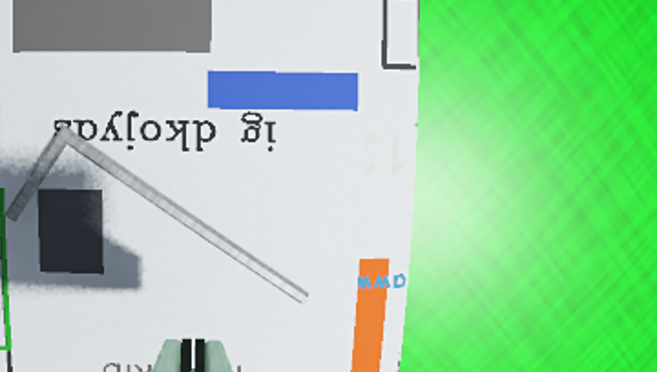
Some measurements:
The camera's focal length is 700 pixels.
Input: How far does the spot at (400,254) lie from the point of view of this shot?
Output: 19.7 cm
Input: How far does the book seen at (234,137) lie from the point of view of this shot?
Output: 18.3 cm
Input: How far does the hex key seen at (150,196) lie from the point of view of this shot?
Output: 17.8 cm
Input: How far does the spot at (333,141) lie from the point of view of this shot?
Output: 18.8 cm
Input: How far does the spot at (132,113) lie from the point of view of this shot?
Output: 17.6 cm
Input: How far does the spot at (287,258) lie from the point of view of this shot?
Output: 19.1 cm
